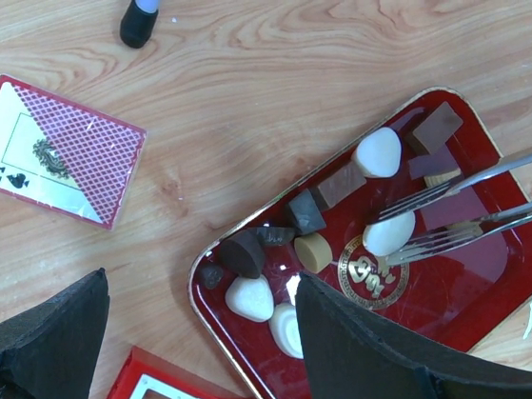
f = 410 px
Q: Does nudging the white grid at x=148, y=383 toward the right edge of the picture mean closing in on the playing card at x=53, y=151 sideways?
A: no
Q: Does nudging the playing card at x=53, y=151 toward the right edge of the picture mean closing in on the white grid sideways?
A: yes
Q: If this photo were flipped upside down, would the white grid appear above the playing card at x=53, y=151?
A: yes
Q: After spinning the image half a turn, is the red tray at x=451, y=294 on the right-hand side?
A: no
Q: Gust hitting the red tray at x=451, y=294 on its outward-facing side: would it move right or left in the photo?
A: left
